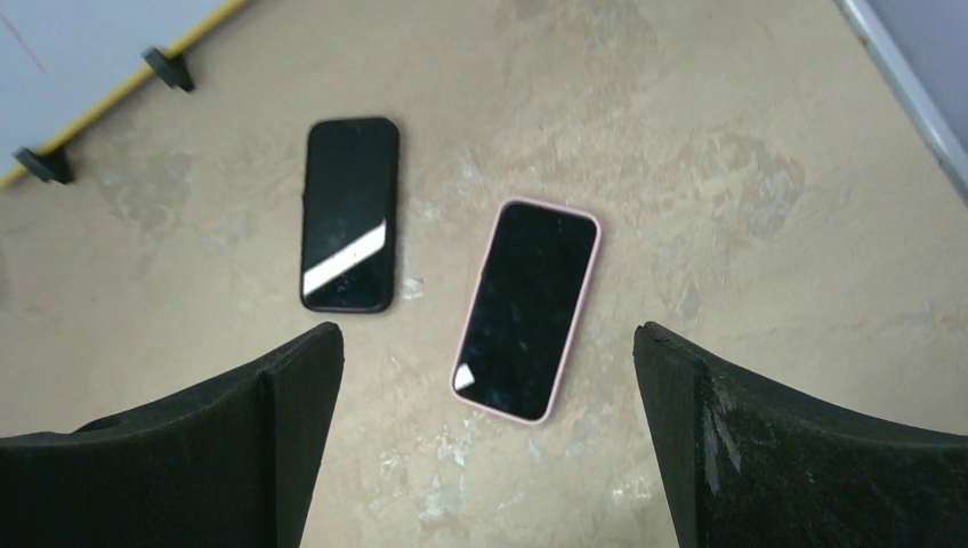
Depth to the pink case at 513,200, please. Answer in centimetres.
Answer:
35.0 centimetres.
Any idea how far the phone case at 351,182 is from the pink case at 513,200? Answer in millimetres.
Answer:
127 millimetres.
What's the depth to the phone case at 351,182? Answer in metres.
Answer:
0.378 metres.
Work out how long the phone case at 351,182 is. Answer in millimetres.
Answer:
147 millimetres.
